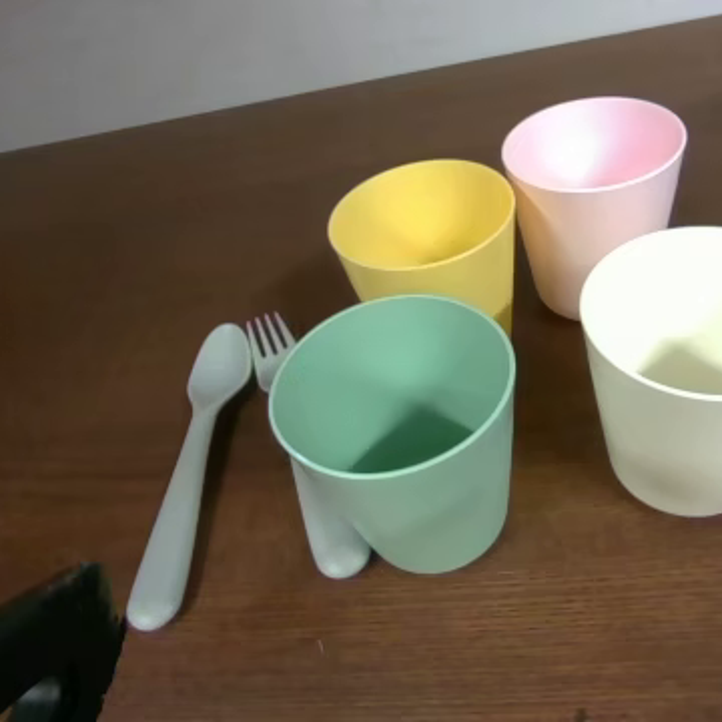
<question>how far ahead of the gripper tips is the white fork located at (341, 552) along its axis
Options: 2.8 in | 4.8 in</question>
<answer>4.8 in</answer>
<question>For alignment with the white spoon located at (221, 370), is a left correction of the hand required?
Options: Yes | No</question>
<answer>Yes</answer>
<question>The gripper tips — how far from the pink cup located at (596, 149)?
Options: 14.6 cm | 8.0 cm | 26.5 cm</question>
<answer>26.5 cm</answer>
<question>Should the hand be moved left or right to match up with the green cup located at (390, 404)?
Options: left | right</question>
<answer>left</answer>
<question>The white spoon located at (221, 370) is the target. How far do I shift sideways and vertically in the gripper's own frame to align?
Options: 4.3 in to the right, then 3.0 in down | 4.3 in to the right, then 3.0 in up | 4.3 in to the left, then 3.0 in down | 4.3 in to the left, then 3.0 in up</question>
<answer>4.3 in to the left, then 3.0 in down</answer>
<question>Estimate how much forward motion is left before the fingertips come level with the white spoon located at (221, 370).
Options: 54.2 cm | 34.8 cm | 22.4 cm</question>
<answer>22.4 cm</answer>
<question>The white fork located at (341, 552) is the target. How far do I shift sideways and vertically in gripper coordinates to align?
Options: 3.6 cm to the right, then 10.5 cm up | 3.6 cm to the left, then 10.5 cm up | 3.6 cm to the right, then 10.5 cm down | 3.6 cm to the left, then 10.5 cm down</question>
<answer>3.6 cm to the left, then 10.5 cm down</answer>
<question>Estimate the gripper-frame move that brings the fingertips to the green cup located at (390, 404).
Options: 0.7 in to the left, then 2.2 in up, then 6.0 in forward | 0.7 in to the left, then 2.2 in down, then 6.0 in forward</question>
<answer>0.7 in to the left, then 2.2 in down, then 6.0 in forward</answer>
